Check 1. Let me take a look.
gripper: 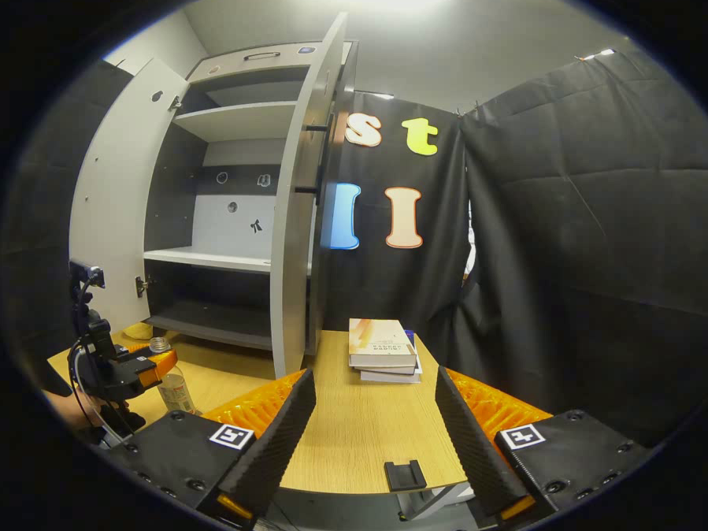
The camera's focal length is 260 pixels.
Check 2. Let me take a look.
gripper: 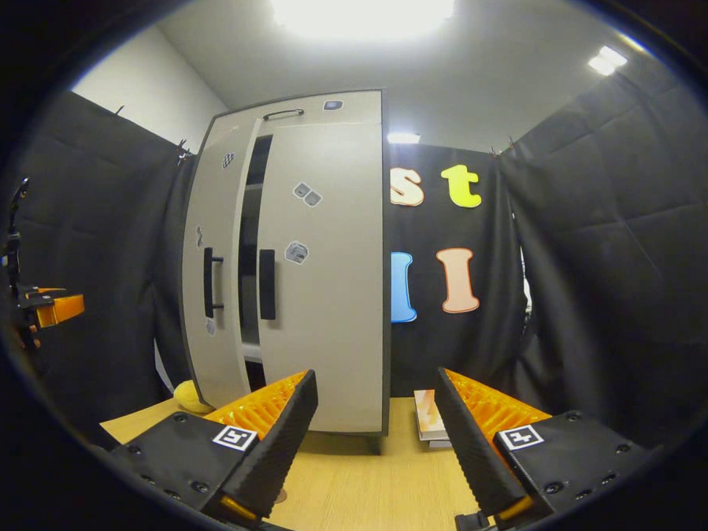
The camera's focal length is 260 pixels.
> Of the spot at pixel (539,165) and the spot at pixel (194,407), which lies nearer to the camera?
the spot at pixel (194,407)
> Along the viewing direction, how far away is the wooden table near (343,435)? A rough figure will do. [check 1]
0.40 m
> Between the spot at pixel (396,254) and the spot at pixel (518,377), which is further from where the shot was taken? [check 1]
the spot at pixel (396,254)
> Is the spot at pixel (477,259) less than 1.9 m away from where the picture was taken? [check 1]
yes
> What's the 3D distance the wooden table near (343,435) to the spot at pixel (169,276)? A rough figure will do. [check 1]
0.71 m
